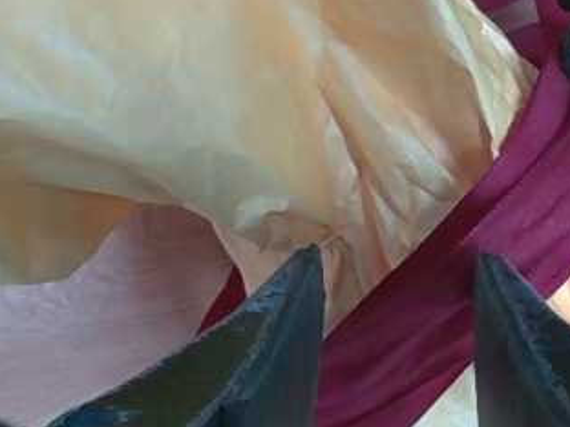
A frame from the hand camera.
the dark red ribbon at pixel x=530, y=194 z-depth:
14.4 cm
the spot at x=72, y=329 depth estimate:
21.2 cm
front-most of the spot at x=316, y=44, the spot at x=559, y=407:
the spot at x=559, y=407
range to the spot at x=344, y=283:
16.1 cm
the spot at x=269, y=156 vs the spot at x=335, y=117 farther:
the spot at x=335, y=117
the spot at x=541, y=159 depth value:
14.5 cm
